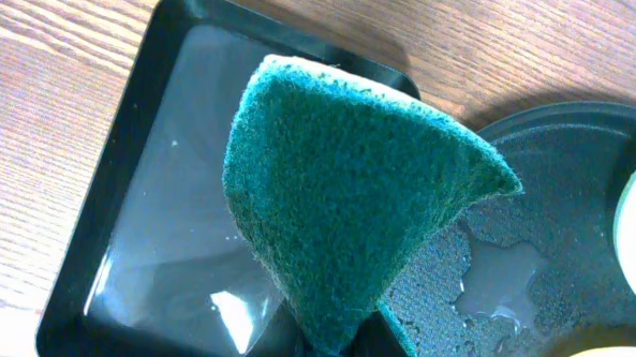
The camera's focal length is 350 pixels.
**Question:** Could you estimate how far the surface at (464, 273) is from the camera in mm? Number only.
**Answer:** 283

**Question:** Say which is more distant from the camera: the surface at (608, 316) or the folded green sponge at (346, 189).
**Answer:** surface at (608, 316)

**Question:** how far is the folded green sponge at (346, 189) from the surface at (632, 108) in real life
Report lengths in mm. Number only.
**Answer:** 330

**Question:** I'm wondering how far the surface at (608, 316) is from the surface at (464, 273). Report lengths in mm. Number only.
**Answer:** 138

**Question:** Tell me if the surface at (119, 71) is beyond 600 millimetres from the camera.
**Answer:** no

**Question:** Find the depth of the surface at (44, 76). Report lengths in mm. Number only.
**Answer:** 259

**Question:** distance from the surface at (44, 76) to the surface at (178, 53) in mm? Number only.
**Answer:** 99

